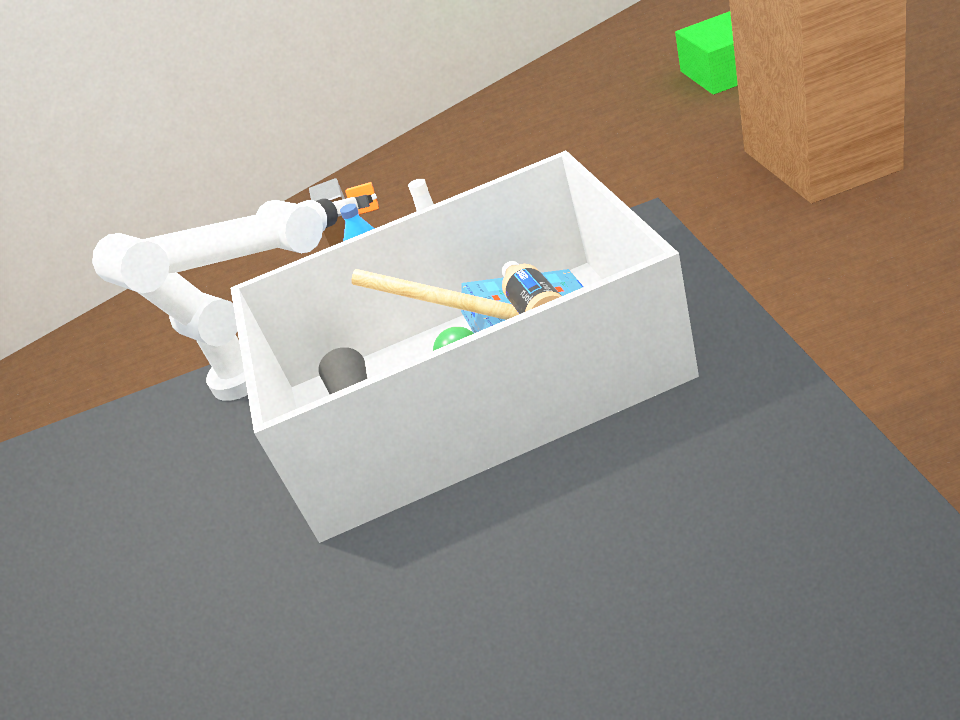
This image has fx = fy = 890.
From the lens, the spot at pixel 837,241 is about 3.0m away.
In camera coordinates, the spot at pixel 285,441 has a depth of 1.2m.
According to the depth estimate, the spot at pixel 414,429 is 1.2m from the camera.
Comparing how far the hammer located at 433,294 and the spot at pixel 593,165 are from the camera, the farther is the spot at pixel 593,165.
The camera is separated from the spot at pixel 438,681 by 1.0m.
